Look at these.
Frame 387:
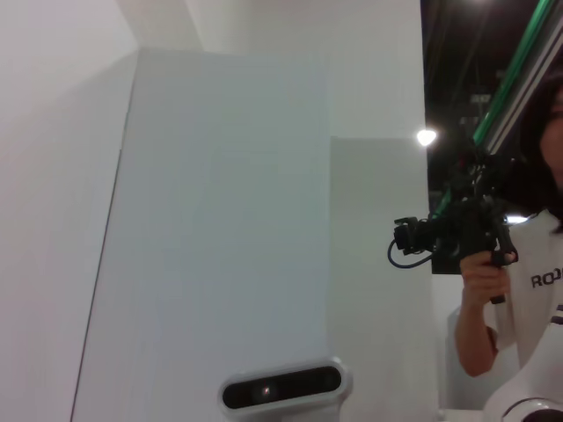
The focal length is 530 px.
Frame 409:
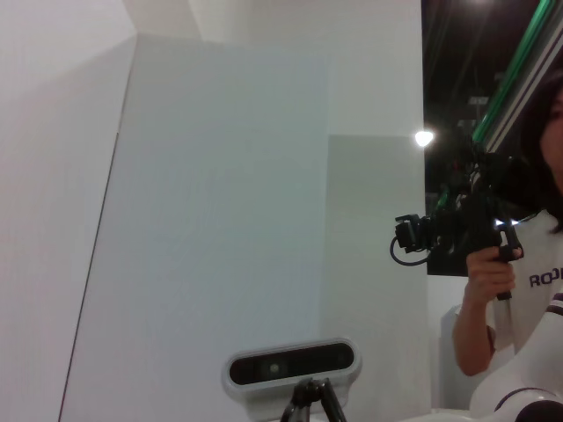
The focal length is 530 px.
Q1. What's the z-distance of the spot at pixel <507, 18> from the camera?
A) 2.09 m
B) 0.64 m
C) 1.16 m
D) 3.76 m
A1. D) 3.76 m

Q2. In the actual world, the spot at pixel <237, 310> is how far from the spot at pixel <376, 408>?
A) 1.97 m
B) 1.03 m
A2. B) 1.03 m

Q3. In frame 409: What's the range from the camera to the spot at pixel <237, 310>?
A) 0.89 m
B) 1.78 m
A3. A) 0.89 m

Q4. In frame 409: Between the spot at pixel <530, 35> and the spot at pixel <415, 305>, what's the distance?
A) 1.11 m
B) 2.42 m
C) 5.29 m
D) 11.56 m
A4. B) 2.42 m

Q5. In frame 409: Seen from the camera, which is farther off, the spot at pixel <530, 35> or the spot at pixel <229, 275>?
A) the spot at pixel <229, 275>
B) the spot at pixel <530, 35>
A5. B) the spot at pixel <530, 35>

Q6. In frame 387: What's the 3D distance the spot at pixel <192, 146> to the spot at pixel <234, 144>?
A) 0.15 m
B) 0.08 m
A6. B) 0.08 m

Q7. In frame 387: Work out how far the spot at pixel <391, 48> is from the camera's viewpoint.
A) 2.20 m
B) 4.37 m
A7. A) 2.20 m

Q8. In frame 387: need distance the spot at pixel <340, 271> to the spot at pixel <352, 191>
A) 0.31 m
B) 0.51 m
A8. A) 0.31 m

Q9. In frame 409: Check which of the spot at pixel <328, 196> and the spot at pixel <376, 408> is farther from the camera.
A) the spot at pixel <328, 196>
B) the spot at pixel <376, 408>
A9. A) the spot at pixel <328, 196>

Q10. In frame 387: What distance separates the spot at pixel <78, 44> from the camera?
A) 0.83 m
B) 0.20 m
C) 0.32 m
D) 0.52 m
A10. A) 0.83 m

